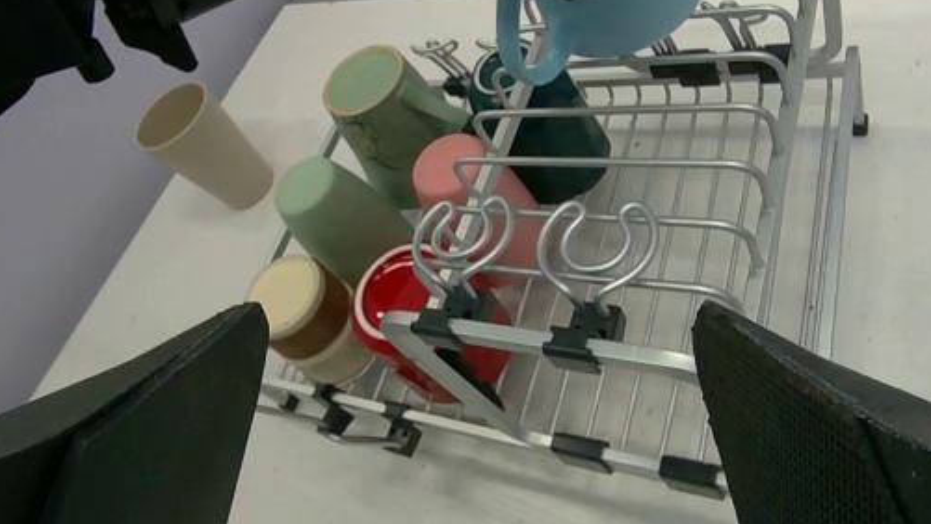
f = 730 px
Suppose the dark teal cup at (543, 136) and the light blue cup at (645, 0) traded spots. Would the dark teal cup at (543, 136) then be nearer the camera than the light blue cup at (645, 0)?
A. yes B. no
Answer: A
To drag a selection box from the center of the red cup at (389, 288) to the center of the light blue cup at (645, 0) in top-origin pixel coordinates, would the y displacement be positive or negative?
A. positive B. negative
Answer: B
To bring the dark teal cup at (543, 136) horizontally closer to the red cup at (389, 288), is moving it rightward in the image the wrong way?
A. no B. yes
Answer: B
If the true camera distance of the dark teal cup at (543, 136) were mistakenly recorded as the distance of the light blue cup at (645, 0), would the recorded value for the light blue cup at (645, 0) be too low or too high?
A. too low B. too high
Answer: B
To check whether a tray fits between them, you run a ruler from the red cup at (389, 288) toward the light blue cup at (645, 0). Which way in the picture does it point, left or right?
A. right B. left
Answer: A
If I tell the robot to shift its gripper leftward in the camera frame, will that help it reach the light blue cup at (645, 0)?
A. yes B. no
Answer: B
